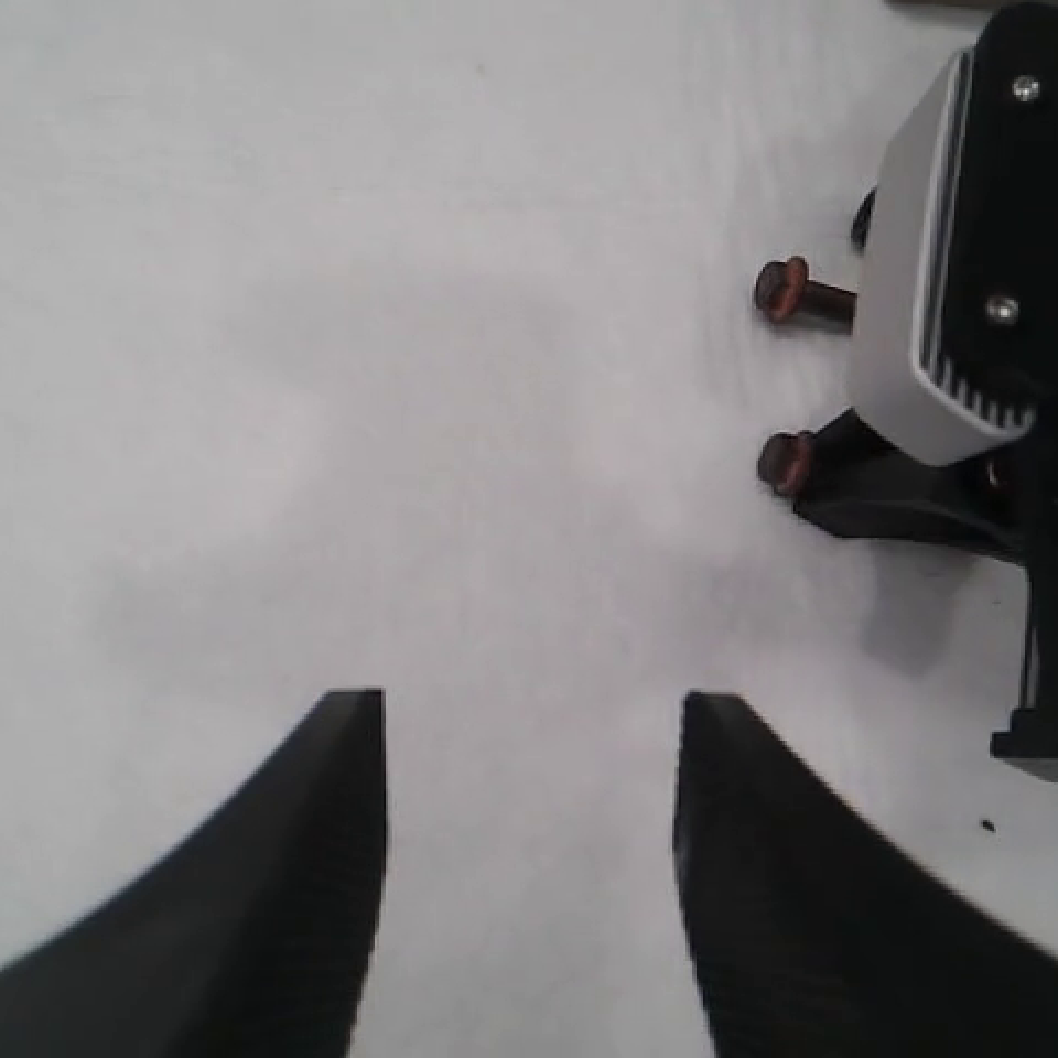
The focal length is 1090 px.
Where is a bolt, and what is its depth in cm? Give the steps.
Location: (785, 457)
Endpoints: (784, 433), (784, 497)
Span in pixels = 497 - 433 = 64 px
Real span ≈ 2.0 cm
Depth = focal length * real span / span in pixels = 1090 * 2.0 / 64 = 34.1 cm
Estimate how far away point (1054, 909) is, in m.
0.308
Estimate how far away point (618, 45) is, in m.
0.398
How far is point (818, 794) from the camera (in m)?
0.093
